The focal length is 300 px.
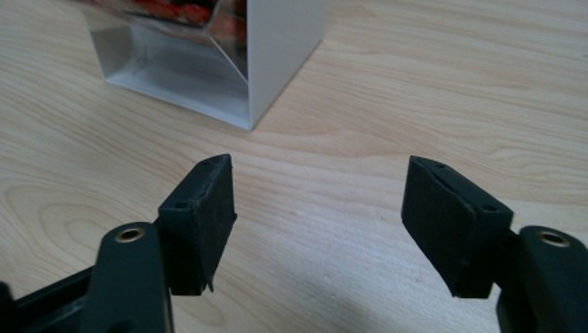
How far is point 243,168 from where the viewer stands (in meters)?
0.181

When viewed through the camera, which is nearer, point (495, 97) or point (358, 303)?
point (358, 303)

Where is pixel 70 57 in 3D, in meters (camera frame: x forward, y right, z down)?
(0.263, -0.196, -0.097)

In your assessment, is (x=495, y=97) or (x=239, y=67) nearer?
(x=239, y=67)

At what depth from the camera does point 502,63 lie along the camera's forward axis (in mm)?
239

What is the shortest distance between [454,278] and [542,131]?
17.5cm

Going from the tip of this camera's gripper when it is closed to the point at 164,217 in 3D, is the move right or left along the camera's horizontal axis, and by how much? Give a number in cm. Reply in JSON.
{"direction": "left", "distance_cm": 4.0}

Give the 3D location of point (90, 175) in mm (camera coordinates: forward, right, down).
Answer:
(182, -123, 5)

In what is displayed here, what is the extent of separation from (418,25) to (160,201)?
10.48 inches

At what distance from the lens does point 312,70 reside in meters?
0.240

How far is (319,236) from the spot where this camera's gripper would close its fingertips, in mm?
50

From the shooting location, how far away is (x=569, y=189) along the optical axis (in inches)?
6.56

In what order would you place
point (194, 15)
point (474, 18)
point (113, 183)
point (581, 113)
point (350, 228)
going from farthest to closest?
point (474, 18), point (581, 113), point (113, 183), point (350, 228), point (194, 15)

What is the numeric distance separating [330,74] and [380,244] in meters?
0.141

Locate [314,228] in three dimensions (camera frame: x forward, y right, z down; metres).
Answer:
(0.156, 0.011, 0.032)

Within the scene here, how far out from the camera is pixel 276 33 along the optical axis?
18.3 centimetres

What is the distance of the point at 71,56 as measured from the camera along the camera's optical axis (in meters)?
0.265

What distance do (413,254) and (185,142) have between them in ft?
0.493

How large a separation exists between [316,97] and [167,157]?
11.0cm

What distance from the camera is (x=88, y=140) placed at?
0.200m

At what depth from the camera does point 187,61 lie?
24.8 centimetres

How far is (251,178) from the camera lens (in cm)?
17.7

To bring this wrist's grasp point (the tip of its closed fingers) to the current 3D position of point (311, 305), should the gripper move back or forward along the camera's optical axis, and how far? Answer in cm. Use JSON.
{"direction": "forward", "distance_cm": 2.1}

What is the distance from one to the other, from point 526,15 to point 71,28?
44.0 cm

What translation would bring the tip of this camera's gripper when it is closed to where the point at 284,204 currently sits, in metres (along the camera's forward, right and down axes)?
(0.053, -0.013, 0.012)

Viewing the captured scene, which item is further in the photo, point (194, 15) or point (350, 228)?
point (350, 228)

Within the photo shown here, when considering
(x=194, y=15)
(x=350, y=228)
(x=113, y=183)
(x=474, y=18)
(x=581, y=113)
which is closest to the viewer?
(x=194, y=15)
